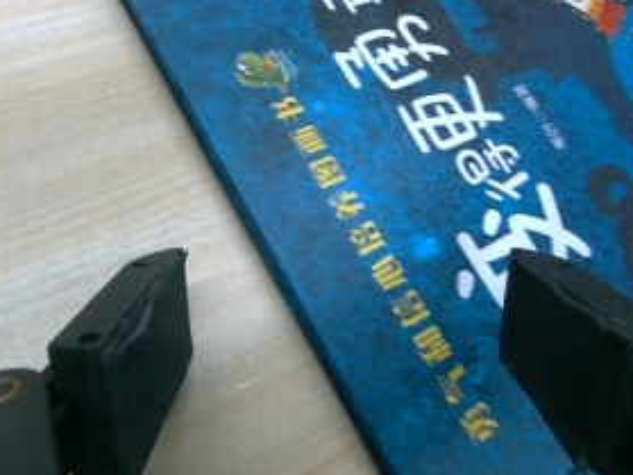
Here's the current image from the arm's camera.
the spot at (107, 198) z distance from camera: 13 centimetres
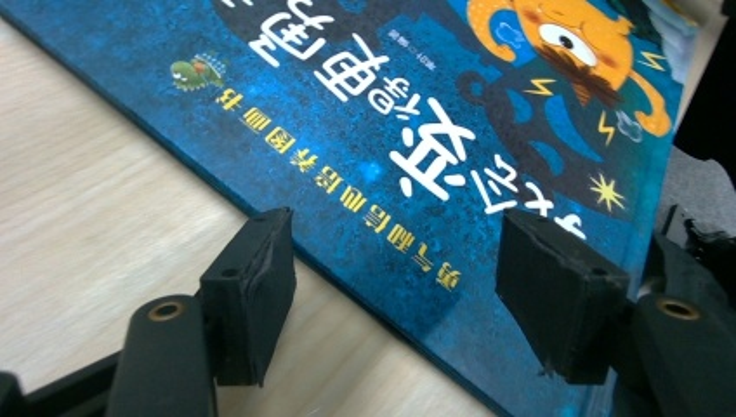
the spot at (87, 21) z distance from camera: 12 centimetres
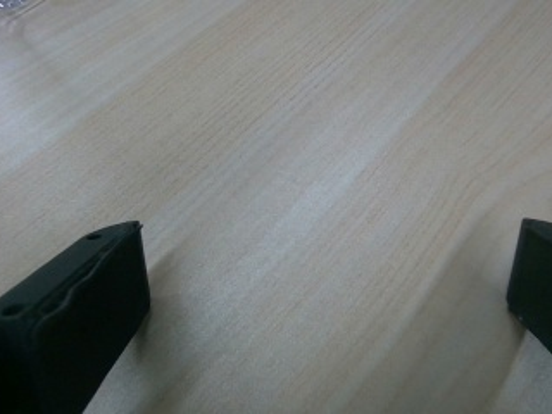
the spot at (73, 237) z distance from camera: 11 centimetres
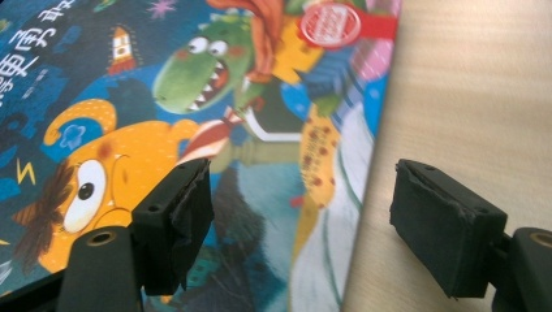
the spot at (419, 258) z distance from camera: 8 centimetres
